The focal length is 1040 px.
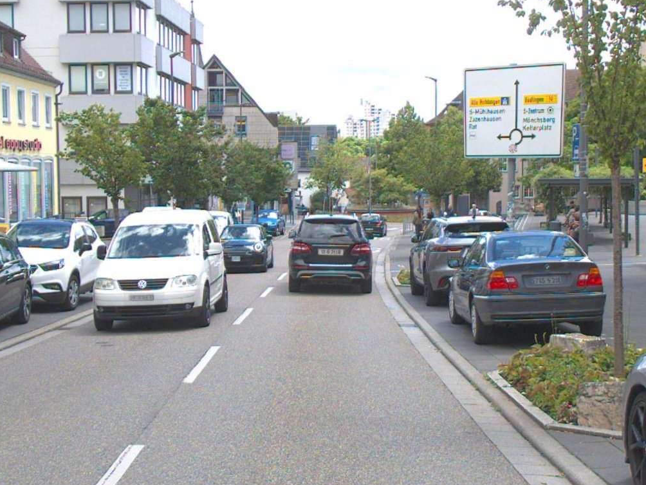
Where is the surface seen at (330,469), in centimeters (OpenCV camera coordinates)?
(5, 143, 688)

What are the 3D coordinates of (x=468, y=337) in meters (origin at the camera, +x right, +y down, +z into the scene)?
(2.03, 1.27, 14.55)

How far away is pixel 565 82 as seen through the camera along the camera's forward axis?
22926 mm

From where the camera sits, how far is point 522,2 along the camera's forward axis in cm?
1001

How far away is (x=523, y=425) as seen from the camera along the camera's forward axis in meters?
8.51

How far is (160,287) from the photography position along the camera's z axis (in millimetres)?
15966

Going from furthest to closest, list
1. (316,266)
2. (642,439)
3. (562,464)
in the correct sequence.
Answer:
(316,266) → (562,464) → (642,439)

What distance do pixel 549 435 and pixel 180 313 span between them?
8.96m

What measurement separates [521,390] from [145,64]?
193 ft

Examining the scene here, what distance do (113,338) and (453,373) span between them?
554 centimetres

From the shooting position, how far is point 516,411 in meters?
8.97

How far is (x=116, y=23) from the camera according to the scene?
213ft

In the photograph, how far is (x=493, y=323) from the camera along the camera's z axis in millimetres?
13521

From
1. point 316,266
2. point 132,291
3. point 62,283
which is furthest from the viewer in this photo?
point 316,266

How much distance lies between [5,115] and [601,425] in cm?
4151

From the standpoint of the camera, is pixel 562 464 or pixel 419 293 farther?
pixel 419 293

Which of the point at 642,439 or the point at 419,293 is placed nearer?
the point at 642,439

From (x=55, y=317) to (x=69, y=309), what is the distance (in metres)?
1.12

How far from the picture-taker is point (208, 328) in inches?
629

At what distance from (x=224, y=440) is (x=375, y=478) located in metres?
1.60

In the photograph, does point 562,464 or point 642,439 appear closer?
point 642,439

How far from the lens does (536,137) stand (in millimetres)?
23289

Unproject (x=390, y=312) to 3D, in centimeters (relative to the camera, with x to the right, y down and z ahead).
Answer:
(123, 122, 1889)
